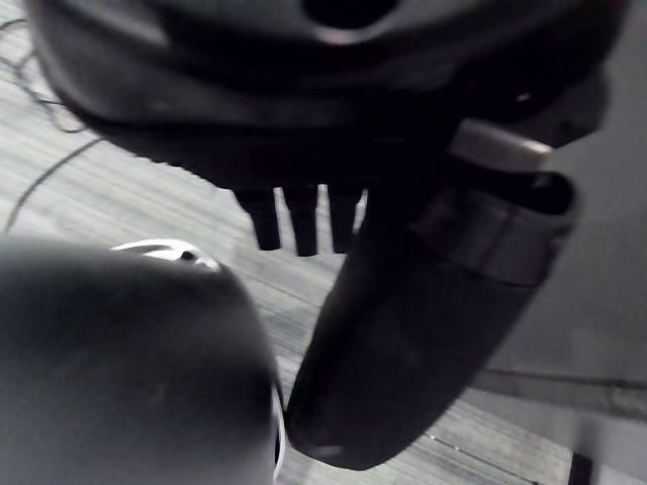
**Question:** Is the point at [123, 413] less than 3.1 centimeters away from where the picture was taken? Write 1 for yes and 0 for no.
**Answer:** 0

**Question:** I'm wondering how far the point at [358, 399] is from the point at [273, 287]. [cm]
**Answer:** 56 centimeters

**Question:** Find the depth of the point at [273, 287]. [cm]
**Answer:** 61 centimeters

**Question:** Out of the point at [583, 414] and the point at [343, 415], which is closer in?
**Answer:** The point at [343, 415]

